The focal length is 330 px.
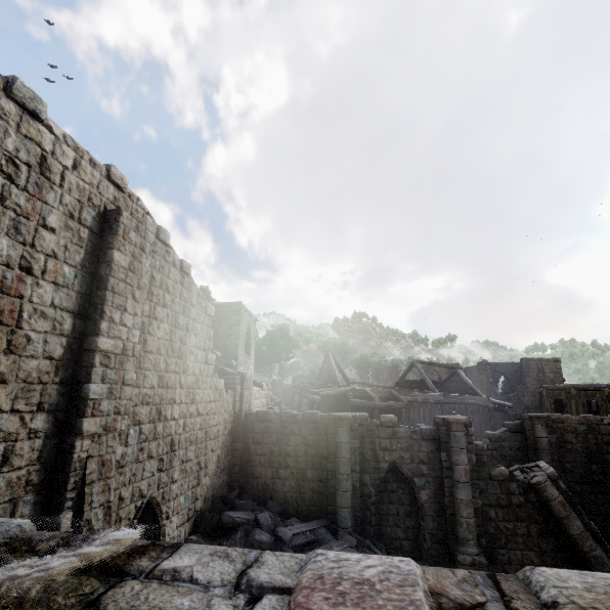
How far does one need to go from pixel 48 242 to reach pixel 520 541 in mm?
17775

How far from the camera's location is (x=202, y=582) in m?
1.49

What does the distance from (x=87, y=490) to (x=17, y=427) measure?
6.13ft

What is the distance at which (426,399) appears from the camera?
94.3 ft

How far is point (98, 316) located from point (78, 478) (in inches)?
126

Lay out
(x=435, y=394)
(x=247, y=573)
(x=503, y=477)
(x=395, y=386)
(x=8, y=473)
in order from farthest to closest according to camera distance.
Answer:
1. (x=395, y=386)
2. (x=435, y=394)
3. (x=503, y=477)
4. (x=8, y=473)
5. (x=247, y=573)

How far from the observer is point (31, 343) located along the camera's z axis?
5811 mm

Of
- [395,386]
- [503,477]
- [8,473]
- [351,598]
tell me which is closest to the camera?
[351,598]

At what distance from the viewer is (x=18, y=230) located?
5664mm

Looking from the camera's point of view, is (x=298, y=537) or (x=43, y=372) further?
(x=298, y=537)

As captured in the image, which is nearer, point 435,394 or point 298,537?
point 298,537

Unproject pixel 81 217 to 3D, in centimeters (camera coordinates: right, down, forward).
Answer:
(-480, -186, 698)

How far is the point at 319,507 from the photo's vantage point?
13874 mm

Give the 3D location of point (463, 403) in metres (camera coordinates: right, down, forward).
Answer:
(14.08, 8.86, 29.29)

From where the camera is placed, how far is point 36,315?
5918mm

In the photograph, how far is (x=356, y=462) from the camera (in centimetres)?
1388

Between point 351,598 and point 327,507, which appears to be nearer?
point 351,598

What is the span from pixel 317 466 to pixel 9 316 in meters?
12.5

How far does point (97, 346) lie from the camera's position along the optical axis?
22.3 ft

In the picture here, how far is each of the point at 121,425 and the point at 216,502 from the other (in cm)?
766

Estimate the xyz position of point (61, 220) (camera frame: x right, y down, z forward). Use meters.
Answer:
(-4.87, -1.68, 6.51)

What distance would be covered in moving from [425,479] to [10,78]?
1692 cm

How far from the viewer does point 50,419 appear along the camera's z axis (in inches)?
242
